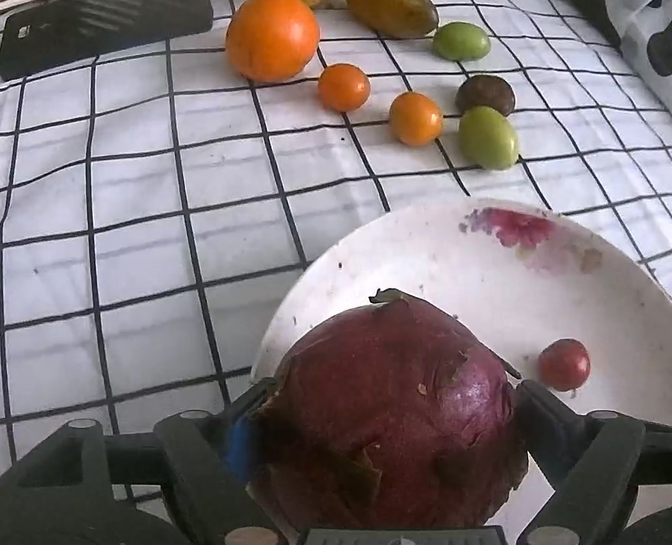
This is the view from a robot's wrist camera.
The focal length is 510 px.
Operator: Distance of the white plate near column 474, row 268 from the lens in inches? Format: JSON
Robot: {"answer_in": 8.6}
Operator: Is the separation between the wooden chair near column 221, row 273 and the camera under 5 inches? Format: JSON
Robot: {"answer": null}
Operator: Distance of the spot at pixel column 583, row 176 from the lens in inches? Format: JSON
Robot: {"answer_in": 10.9}
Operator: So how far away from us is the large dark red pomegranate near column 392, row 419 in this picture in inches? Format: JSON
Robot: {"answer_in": 4.1}
